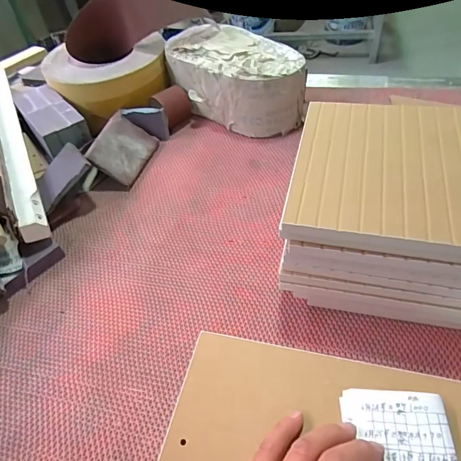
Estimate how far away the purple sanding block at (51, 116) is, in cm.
70.8
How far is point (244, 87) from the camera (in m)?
0.693
